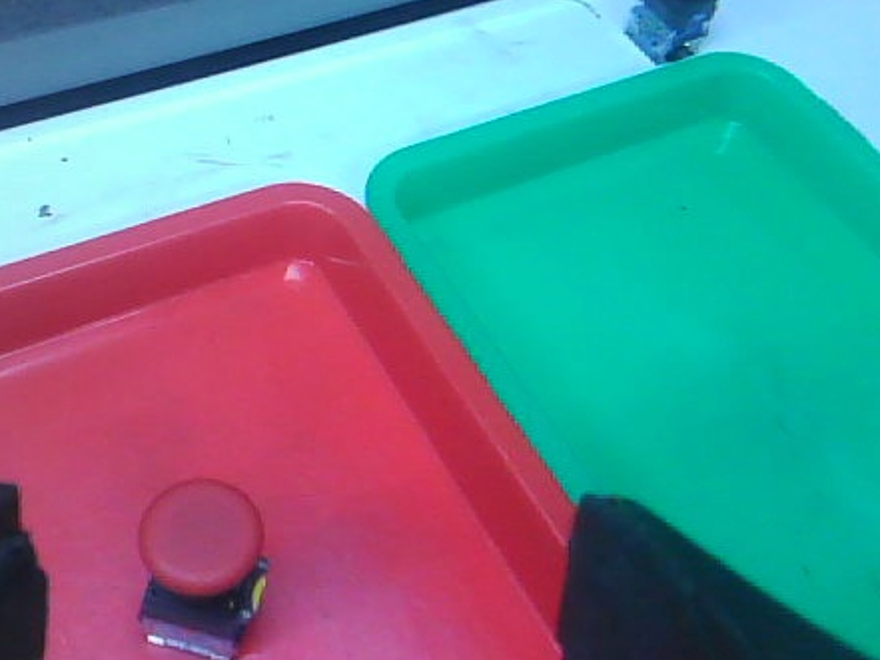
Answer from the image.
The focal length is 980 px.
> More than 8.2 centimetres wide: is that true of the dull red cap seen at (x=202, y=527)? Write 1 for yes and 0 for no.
0
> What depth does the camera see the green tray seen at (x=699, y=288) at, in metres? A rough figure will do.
about 0.48 metres
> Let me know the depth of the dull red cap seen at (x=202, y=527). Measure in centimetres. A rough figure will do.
about 30 centimetres
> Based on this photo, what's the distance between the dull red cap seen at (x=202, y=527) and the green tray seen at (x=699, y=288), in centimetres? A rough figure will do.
about 29 centimetres
